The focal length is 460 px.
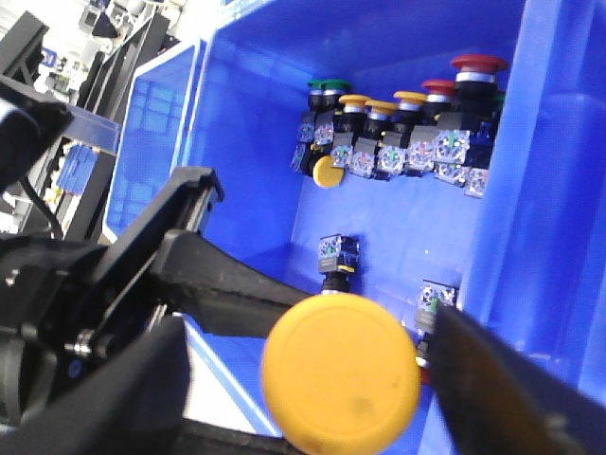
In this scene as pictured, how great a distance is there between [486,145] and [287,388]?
0.282 m

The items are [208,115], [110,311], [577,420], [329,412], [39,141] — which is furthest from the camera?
[208,115]

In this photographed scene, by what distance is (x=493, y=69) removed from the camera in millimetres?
322

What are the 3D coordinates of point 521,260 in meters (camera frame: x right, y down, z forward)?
(0.082, 0.016, 0.179)

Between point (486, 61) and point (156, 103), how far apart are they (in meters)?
0.680

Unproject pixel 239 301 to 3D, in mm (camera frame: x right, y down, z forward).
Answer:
(-25, 31, 169)

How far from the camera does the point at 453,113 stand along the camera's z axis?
338mm

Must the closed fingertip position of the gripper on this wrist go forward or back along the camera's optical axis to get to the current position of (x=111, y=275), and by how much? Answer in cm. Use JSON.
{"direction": "forward", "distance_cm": 5.1}

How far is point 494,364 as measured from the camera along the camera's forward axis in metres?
0.079

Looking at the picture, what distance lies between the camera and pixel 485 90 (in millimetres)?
323

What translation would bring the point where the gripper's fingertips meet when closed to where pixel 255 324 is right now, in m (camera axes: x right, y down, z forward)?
(-0.018, 0.005, 0.042)

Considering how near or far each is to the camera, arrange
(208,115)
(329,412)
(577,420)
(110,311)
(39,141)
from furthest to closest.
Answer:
1. (208,115)
2. (39,141)
3. (110,311)
4. (329,412)
5. (577,420)

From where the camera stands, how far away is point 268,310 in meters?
0.162

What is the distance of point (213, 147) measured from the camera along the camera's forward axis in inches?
20.96

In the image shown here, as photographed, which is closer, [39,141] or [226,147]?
[39,141]

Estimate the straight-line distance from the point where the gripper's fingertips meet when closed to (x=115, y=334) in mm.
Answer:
86

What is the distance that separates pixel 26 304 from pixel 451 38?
364 millimetres

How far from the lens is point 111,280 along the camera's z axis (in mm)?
169

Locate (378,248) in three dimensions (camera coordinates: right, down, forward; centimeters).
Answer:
(6.7, 2.9, 43.1)

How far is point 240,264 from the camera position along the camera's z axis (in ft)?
0.570

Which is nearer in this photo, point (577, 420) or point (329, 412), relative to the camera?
point (577, 420)

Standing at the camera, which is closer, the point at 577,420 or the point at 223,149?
the point at 577,420

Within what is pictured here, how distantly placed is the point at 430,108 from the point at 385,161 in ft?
0.215

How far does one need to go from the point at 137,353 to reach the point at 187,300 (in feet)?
0.298

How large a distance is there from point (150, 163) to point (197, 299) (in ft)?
2.372

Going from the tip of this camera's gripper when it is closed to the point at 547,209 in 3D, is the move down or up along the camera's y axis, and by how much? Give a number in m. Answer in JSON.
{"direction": "up", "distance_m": 0.035}

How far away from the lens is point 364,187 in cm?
46.9
